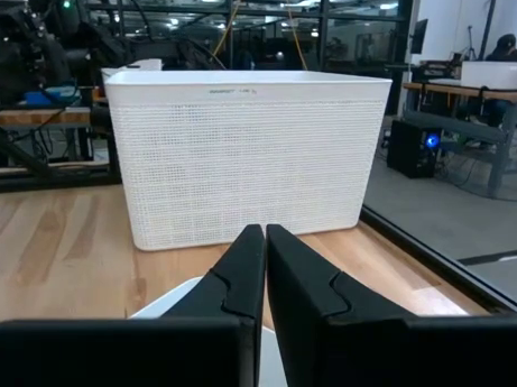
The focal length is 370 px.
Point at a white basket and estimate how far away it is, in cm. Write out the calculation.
Position in the image: (247, 144)
Edge pixels: (120, 160), (371, 160)
Size in the image = 371 - 120 = 251 px
Real size ≈ 33.3 cm
Depth = focal length × real size / size in the image = 370 × 33.3 / 251 = 49.1 cm
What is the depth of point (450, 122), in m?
3.237
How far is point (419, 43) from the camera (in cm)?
370.5
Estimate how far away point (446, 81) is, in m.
3.327
